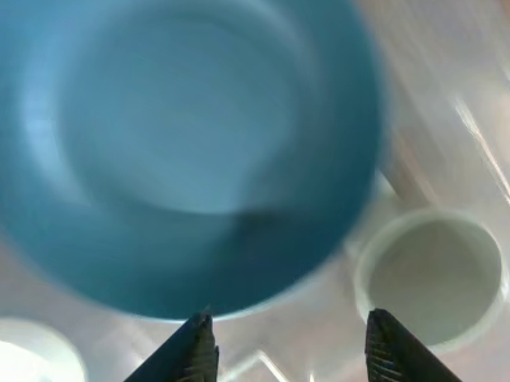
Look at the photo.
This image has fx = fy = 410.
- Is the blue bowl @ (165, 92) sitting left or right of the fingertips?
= left
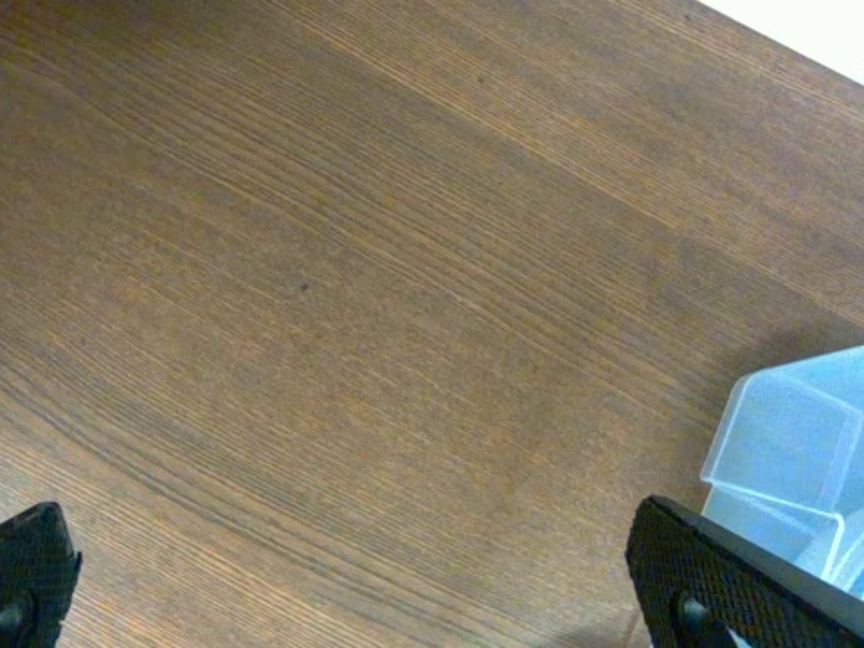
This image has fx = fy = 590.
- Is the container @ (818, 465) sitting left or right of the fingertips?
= right
